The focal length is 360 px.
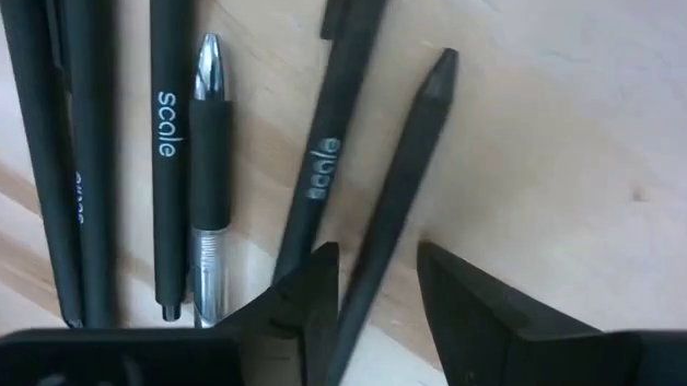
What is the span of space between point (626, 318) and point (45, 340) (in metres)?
0.141

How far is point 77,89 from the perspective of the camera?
100 mm

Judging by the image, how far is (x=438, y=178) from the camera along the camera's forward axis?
10.1cm

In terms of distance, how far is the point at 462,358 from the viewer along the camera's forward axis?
0.076 m

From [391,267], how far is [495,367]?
2.10 inches

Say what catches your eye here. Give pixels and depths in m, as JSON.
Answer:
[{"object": "black pen", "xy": [392, 214], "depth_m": 0.102}]

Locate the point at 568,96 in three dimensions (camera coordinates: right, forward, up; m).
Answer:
(0.056, 0.088, 0.024)

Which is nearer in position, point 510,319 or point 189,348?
point 189,348

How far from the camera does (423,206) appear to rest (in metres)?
0.104

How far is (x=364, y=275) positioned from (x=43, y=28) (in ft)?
0.375

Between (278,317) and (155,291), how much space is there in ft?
0.280

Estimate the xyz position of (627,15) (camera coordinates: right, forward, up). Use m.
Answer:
(0.064, 0.080, 0.040)

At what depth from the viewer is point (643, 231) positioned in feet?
0.320

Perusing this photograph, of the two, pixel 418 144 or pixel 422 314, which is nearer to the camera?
pixel 418 144

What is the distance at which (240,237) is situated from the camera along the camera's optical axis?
118 millimetres

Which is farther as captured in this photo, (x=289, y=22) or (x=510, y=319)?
(x=289, y=22)

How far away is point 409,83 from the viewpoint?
3.62 inches

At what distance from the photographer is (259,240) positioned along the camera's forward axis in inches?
4.61
